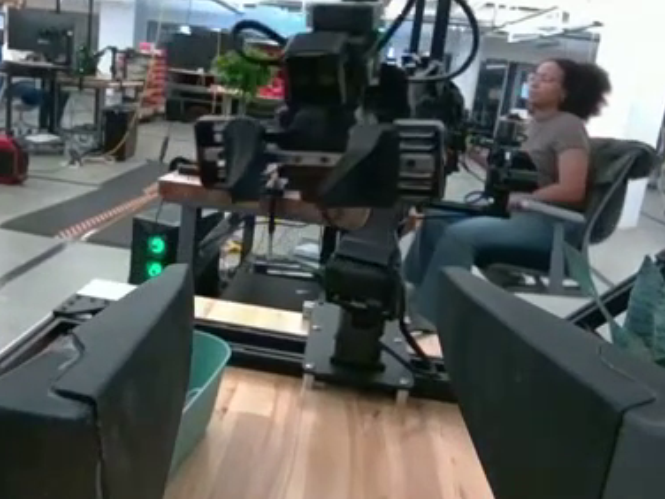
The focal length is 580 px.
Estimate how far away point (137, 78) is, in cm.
534.0
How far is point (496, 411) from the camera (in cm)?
8.4
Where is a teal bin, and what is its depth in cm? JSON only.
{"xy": [209, 347], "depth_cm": 56.9}
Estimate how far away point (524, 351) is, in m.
0.075
